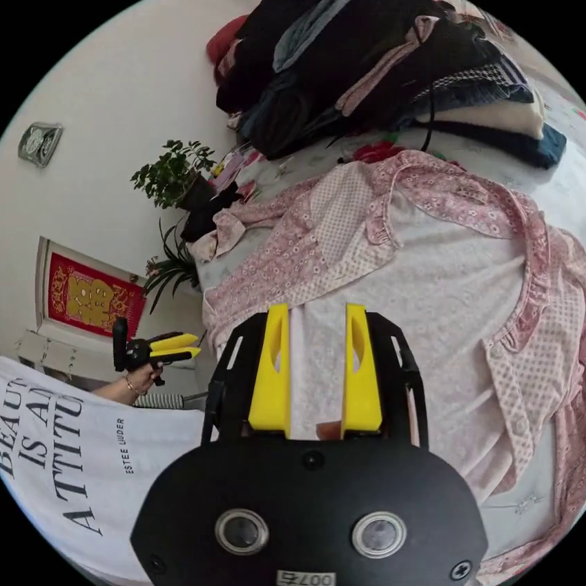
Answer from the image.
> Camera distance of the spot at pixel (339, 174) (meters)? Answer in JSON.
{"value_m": 0.347}
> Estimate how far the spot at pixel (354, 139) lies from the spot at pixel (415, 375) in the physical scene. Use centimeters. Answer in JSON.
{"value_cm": 57.1}
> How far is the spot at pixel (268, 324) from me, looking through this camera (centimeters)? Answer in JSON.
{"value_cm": 9.7}
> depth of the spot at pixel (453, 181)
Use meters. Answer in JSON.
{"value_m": 0.204}
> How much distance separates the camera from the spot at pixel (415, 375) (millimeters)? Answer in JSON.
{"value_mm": 66}
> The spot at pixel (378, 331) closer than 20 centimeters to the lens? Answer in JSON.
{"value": true}
